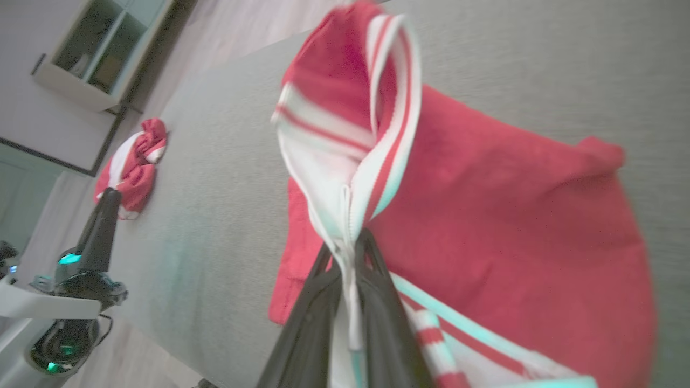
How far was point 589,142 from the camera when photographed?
161 millimetres

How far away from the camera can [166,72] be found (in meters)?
1.725

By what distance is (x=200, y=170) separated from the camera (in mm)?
385

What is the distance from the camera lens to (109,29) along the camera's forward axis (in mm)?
1516

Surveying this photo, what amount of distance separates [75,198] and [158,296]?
2233 mm

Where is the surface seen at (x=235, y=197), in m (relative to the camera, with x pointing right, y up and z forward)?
(-0.134, 0.023, 0.322)

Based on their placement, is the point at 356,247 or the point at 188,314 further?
the point at 188,314

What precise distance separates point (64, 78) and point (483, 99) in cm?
216.1

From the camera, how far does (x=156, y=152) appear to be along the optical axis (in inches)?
18.50

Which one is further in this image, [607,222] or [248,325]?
[248,325]

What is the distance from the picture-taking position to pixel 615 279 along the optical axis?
13.0 cm

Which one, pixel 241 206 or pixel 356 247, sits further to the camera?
pixel 241 206

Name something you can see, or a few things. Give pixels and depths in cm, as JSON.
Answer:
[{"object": "cabinet", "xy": [97, 48], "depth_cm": 150.7}]

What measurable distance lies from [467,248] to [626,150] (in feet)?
0.376

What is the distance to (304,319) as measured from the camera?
6.6 cm

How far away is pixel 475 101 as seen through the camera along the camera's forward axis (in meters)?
0.208

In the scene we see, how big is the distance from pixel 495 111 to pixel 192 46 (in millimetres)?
2074

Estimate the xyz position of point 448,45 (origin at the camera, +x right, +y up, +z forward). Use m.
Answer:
(0.094, 0.156, 0.240)
